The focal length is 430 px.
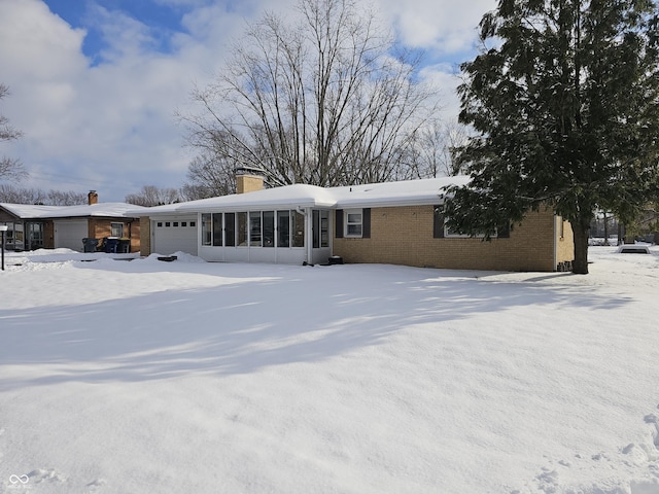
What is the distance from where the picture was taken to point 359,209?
16.2 m

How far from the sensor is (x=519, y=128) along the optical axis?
1120cm

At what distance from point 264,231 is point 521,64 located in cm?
1042

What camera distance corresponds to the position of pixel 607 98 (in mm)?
10422

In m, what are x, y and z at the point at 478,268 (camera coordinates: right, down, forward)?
(4.84, 0.69, 14.09)

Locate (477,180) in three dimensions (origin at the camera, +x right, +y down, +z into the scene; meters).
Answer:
(4.05, -1.82, 11.86)

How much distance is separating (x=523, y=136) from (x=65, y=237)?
29489mm

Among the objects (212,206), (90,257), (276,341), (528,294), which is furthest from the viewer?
(90,257)

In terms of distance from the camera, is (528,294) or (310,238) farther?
(310,238)

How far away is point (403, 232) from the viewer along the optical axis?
15.2m

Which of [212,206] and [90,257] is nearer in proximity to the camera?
[212,206]

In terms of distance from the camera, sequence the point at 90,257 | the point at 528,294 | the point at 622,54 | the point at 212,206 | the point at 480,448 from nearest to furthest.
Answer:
1. the point at 480,448
2. the point at 528,294
3. the point at 622,54
4. the point at 212,206
5. the point at 90,257

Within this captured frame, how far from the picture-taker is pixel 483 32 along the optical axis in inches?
473

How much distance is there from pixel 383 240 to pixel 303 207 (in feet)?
10.4

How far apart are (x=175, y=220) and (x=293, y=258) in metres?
8.10

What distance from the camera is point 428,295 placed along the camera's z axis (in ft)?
28.1

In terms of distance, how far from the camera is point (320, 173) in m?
30.7

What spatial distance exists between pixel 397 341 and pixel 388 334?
282 millimetres

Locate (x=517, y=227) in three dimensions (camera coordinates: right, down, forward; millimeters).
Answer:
(5881, -596, 13547)

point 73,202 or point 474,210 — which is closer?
point 474,210

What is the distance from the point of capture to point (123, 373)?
467cm

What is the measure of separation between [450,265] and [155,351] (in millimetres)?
10966

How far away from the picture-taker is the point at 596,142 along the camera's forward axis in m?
10.5
